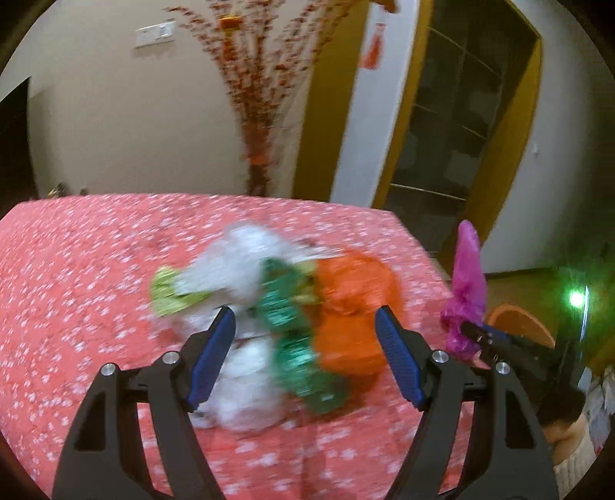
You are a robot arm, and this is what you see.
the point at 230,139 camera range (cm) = 76
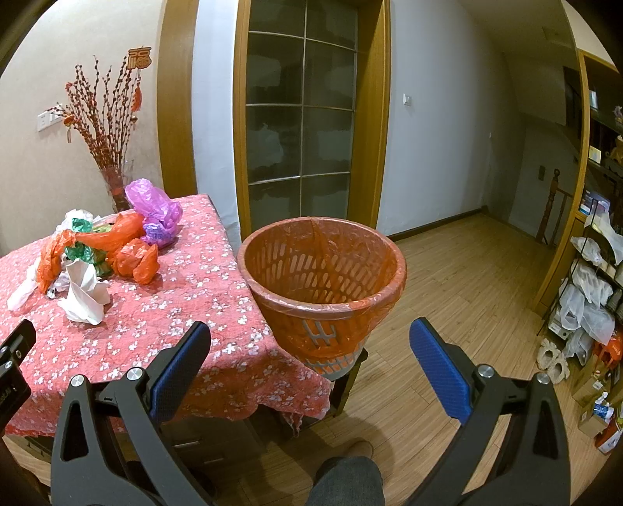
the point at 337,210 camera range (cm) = 194
